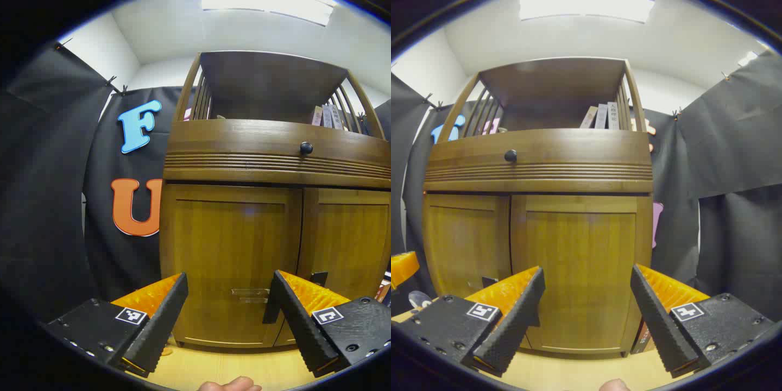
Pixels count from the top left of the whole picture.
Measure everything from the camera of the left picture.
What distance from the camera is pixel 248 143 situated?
1.001ft

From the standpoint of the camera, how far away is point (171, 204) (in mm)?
324

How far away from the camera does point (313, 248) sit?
261 millimetres

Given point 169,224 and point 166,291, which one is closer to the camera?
point 166,291

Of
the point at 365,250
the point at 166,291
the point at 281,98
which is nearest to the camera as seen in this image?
the point at 166,291

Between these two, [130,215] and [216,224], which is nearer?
[216,224]

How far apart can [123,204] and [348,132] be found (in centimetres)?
89.1

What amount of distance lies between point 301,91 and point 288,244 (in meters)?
0.745

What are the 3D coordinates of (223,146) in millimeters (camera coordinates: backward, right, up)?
(-315, 49, 105)

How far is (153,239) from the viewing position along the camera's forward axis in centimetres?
76.1

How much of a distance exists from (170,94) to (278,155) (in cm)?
89.8

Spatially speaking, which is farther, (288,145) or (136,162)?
(136,162)

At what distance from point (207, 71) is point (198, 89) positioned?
6.32 inches

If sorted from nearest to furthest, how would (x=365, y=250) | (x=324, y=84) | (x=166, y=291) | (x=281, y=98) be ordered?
(x=166, y=291) < (x=365, y=250) < (x=324, y=84) < (x=281, y=98)

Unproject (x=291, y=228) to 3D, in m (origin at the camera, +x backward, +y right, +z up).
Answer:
(-0.278, 0.173, -0.070)

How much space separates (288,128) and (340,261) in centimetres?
34.0

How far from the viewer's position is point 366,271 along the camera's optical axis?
215 mm

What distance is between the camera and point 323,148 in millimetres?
269

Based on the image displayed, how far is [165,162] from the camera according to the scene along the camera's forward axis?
332 millimetres

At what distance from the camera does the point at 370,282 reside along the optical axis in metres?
0.207

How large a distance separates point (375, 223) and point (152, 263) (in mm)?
855

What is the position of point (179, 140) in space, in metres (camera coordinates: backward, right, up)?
(-0.337, -0.037, 0.126)

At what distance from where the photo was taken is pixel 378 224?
22.0 centimetres
